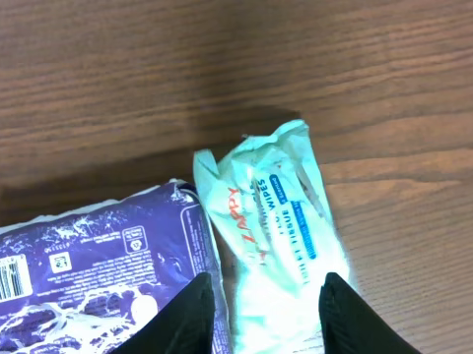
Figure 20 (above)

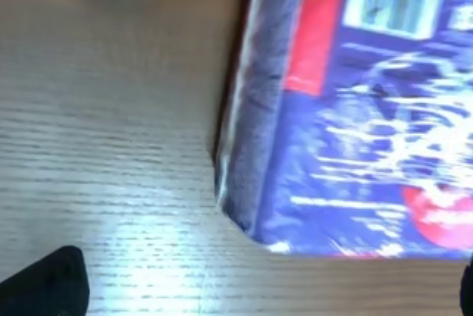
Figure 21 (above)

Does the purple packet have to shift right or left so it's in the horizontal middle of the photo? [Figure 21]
left
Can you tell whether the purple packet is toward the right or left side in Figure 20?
left
